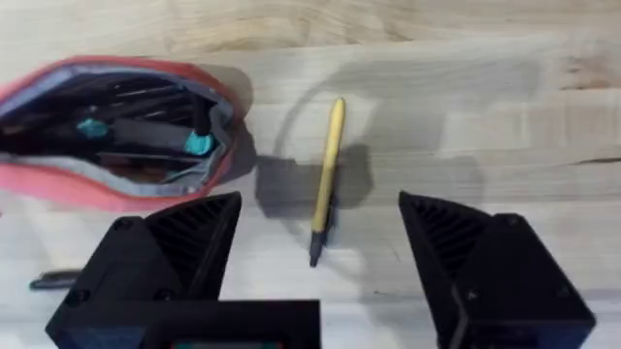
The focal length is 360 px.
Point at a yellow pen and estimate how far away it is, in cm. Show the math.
Pixel: (326, 181)
Opposite edges: (312, 266), (340, 97)
Span in pixels = √((340 − 312)² + (266 − 97)²) = 171 px
Actual span ≈ 14.9 cm
Depth = focal length × actual span / span in pixels = 360 × 14.9 / 171 = 31.4 cm
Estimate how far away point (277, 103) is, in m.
0.304
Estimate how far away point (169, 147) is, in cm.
28.6
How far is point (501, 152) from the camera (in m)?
0.295
